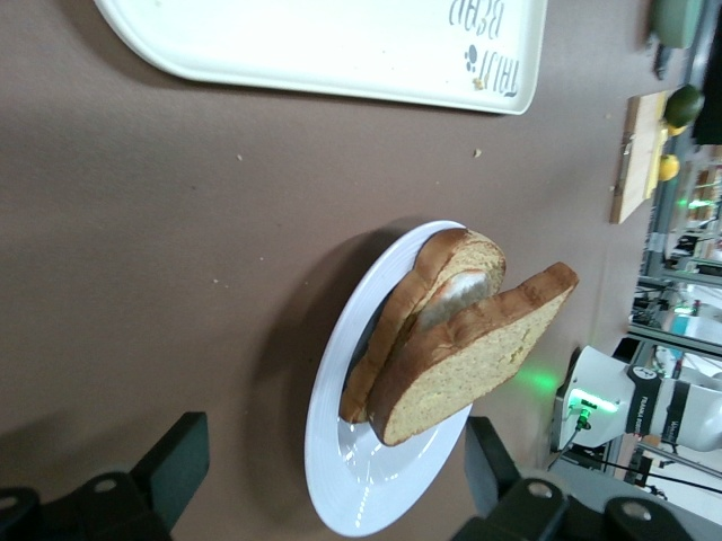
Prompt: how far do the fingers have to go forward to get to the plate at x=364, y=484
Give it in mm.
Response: about 122 millimeters

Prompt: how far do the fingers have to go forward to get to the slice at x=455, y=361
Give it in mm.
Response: about 80 millimeters

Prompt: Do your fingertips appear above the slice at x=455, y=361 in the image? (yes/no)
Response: no

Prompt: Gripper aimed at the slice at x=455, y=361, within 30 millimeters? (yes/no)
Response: no

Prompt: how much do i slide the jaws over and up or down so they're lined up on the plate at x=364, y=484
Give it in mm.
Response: right by 10 millimeters and down by 90 millimeters

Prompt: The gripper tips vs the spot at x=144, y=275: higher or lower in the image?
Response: lower

